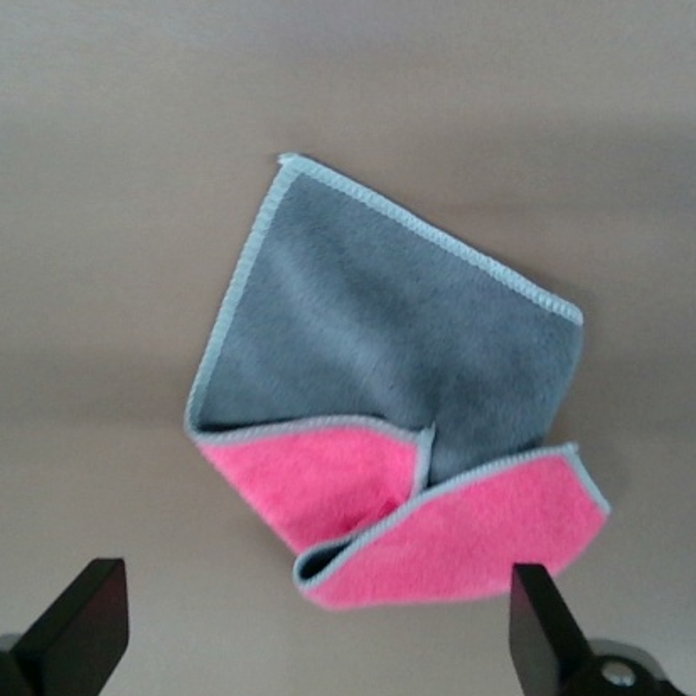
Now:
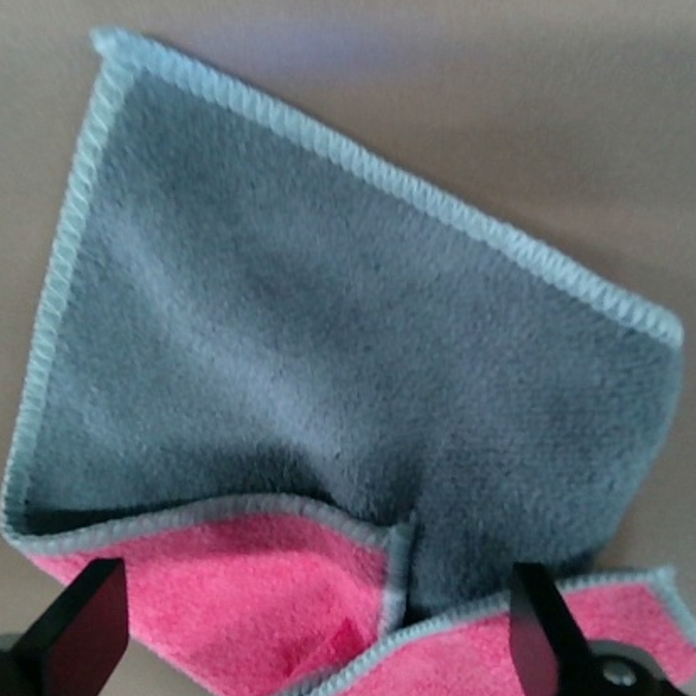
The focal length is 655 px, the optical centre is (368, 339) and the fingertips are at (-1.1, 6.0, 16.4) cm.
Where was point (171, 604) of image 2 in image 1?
[280, 485]
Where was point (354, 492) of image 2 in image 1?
[399, 411]
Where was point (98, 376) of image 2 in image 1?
[253, 339]
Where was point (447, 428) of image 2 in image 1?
[455, 372]
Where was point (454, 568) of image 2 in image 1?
[457, 454]
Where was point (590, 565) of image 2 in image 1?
[533, 445]
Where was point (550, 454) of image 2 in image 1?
[511, 383]
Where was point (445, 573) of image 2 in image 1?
[452, 457]
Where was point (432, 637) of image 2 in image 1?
[443, 496]
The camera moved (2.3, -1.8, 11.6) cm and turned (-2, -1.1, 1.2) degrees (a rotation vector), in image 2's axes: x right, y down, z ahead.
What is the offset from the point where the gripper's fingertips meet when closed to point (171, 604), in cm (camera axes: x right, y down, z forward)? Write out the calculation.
In image 1: (280, 485)
Lens distortion: small
Without the rotation = (280, 485) rotated by (2, 1.1, -1.2) degrees = (296, 463)
Parallax in y = 463 - 604 = -141 px
Pixels from centre = 463 - 339 = 124 px
Depth = (focal length × move down - pixels from centre × move ahead) / parallax = (655 × (-1.8) - 124 × 11.6) / (-141) = (-1179 - 1438.4) / (-141) = -2617.4 / (-141) = 18.6 cm
Right of the camera = (x - centre x) × depth / focal length = (171 - 368) × 18.6 / 655 = -5.6 cm
Down from the camera = (y - centre y) × depth / focal length = (604 - 339) × 18.6 / 655 = 7.5 cm
From the fingertips = (right, down, depth) - fingertips = (-5.6, 7.5, 18.6) - (-1.1, 6.0, 16.4) = (-4.5, 1.5, 2.2) cm
If I closed now, would that point be between the fingertips? no
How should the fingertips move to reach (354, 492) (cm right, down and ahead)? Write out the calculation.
In image 1: (399, 411)
Lens distortion: small
Without the rotation = (399, 411) rotated by (2, 1.1, -1.2) degrees = (413, 387)
Parallax in y = 387 - 492 = -105 px
Pixels from centre = 387 - 339 = 48 px
Depth = (focal length × move down - pixels from centre × move ahead) / parallax = (655 × (-1.8) - 48 × 11.6) / (-105) = (-1179 - 556.8) / (-105) = -1735.8 / (-105) = 16.5 cm
Right of the camera = (x - centre x) × depth / focal length = (354 - 368) × 16.5 / 655 = -0.4 cm
Down from the camera = (y - centre y) × depth / focal length = (492 - 339) × 16.5 / 655 = 3.9 cm
From the fingertips = (right, down, depth) - fingertips = (-0.4, 3.9, 16.5) - (-1.1, 6.0, 16.4) = (0.7, -2.1, 0.1) cm
If I closed now, would that point be between the fingertips? no
